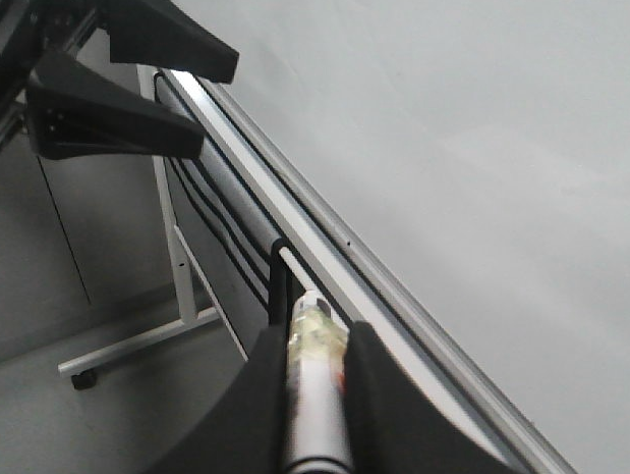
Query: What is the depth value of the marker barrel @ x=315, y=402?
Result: The marker barrel @ x=315, y=402 lies at roughly 0.088 m from the camera.
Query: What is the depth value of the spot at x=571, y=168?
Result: The spot at x=571, y=168 lies at roughly 0.195 m from the camera.
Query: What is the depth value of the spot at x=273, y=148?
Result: The spot at x=273, y=148 lies at roughly 0.424 m from the camera.
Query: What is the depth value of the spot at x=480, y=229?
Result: The spot at x=480, y=229 lies at roughly 0.252 m from the camera.
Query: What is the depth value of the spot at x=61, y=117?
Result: The spot at x=61, y=117 lies at roughly 0.203 m from the camera.
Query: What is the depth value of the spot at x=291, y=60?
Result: The spot at x=291, y=60 lies at roughly 0.361 m from the camera.
